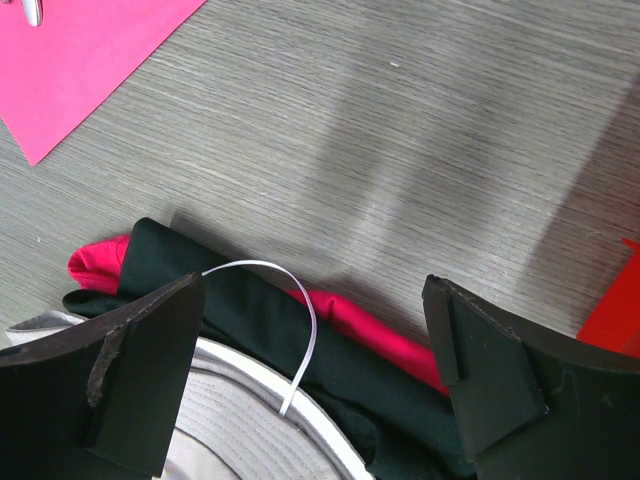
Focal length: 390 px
The estimated depth of the spot at pixel (138,57) from the camera is 9.0 inches.
The photo places the spot at pixel (23,158) at a depth of 11.0 inches.
The distance between the lens and the spot at pixel (332,73) is 7.9 inches.
